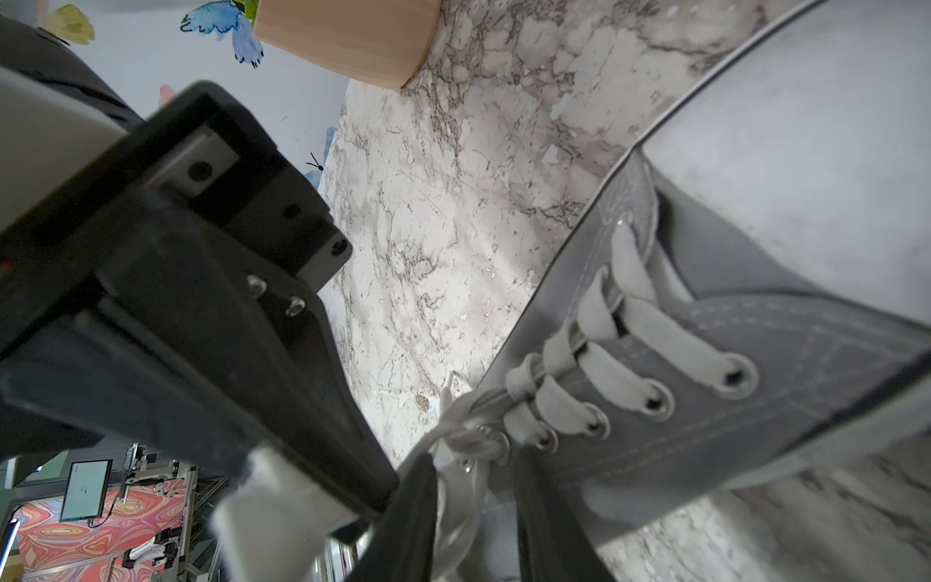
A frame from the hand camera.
(1) Suppose the shoe gets flicked horizontally so it crosses the whole picture before leaving. Does it go right or left?
Solution: Left.
(2) If the gripper and the shoe were listed in the camera's left-to-right order, would the shoe come first?
Solution: No.
